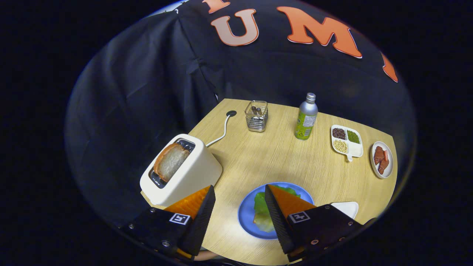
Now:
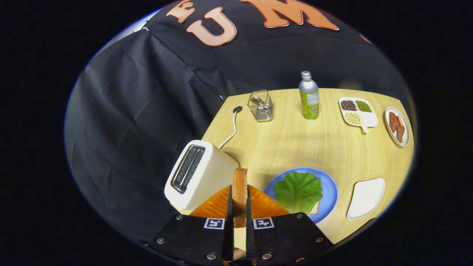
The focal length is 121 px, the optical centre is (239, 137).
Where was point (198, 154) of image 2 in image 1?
[186, 149]
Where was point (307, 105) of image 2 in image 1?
[302, 125]
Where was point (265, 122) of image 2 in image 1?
[257, 133]
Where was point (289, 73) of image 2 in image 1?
[292, 91]
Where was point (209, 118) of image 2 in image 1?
[199, 115]
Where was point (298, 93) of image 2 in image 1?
[295, 112]
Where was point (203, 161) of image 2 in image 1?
[191, 158]
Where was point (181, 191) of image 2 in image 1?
[160, 185]
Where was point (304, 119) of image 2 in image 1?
[295, 138]
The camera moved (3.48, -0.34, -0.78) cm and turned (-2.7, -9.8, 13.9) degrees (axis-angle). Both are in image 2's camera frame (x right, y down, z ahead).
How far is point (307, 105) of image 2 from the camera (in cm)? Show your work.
In image 1: (302, 125)
Lens distortion: too large to triangulate
Estimated depth: about 33.2 cm
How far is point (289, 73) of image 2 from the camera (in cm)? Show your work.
In image 1: (292, 91)
Lens distortion: too large to triangulate
Estimated depth: about 53.0 cm
